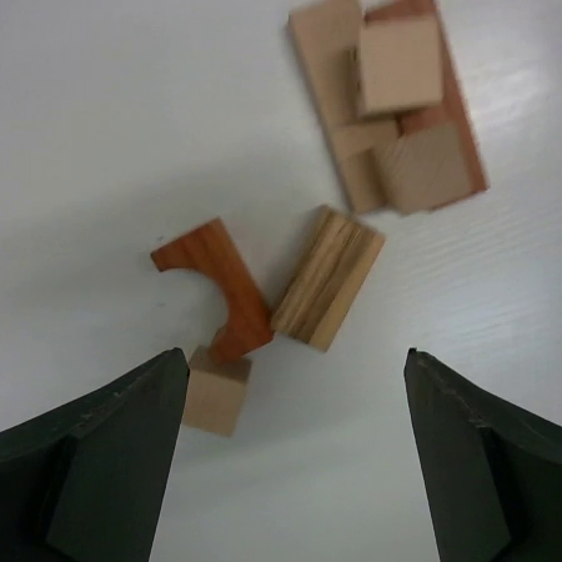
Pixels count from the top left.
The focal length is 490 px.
> An arrow in the image starts at the striped tan bar and ends at the small tan cube at pixel (217, 391). Ignoring vertical movement, which way does it point, left or right?
left
> To wedge a folded napkin into the gap between the striped tan bar and the small tan cube at pixel (217, 391), which side of the striped tan bar should it go against, from the camera's view: left or right?
left
> If the robot collected items in top-down order as shown in the photo, which of the striped tan bar or the small tan cube at pixel (217, 391) would be collected earlier?
the striped tan bar
